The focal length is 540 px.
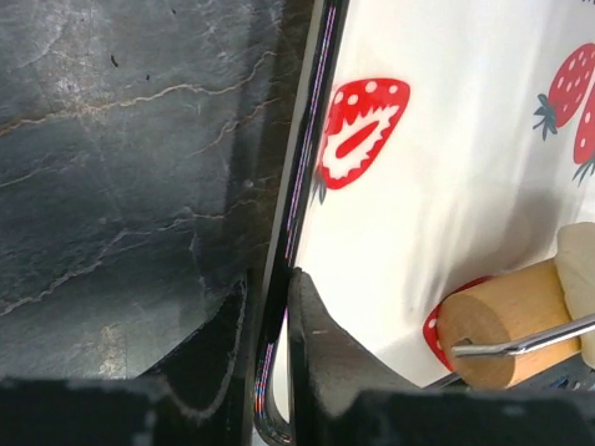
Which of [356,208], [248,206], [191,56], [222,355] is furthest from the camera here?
[356,208]

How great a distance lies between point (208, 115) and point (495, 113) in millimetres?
115

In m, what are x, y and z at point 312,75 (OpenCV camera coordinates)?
(0.003, -0.035, 0.129)

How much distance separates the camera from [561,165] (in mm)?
243

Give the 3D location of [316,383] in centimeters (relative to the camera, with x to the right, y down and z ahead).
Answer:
(0.3, 2.3, 7.8)

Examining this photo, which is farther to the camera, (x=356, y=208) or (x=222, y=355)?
(x=356, y=208)

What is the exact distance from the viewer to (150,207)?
0.122 m

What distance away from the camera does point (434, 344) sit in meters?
0.229

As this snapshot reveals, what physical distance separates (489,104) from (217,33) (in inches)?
4.35

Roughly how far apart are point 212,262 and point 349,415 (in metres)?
0.103

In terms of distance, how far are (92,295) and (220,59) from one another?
6.1 cm

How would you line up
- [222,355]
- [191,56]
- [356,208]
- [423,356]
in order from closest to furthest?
[222,355], [191,56], [356,208], [423,356]

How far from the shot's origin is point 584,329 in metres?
0.194

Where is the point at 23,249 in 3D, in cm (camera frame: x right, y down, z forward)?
(-5.6, 0.5, 10.7)

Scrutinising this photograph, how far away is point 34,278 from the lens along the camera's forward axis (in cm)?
11.1

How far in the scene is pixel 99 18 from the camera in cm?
9.8

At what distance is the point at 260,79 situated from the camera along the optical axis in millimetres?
126

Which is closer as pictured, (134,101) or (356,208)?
(134,101)

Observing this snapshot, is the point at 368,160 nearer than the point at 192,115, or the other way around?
the point at 192,115

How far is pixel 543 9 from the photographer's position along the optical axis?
0.606ft

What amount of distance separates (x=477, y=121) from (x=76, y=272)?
0.138 meters

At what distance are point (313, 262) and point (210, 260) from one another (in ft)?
0.118

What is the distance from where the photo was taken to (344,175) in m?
0.156
